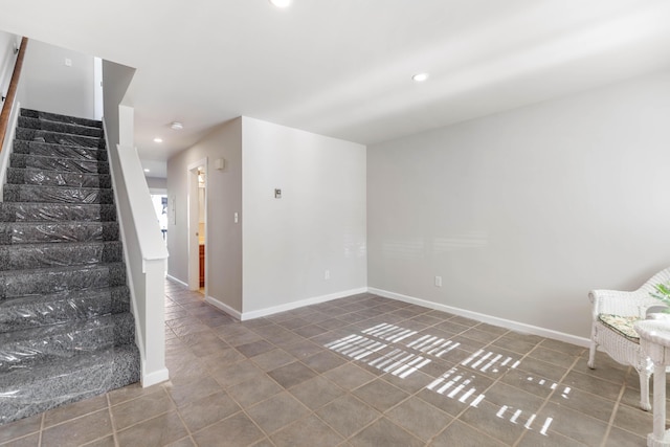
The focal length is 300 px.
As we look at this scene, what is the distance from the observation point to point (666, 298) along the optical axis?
186 cm

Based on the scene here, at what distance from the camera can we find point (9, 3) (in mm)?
1761

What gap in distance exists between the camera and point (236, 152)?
12.5 feet

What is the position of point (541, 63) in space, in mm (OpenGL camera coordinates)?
(1660, 1286, -2402)

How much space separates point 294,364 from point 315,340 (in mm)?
523

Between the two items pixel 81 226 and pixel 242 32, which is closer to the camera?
pixel 242 32

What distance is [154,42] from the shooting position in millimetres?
2139

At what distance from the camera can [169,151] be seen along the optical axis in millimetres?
5516

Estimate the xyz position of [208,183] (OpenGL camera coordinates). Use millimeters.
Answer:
(-1877, 592, -4453)

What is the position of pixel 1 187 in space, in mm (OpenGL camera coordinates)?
(-3286, 351, -2949)

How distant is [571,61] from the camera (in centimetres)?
238

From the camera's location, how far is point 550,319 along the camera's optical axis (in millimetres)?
3121

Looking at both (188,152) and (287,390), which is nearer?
(287,390)

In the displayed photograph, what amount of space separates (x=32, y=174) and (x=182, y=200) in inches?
94.0

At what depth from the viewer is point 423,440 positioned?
1697mm

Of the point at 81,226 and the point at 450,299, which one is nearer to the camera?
the point at 81,226

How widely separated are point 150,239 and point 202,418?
133 cm

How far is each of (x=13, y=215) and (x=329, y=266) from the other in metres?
3.54

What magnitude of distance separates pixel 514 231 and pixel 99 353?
406cm

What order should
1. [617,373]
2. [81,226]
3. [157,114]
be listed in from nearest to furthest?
[617,373] → [81,226] → [157,114]

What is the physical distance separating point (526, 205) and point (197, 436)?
11.7ft

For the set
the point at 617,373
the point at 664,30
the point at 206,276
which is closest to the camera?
the point at 664,30

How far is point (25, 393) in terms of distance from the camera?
1.87 metres
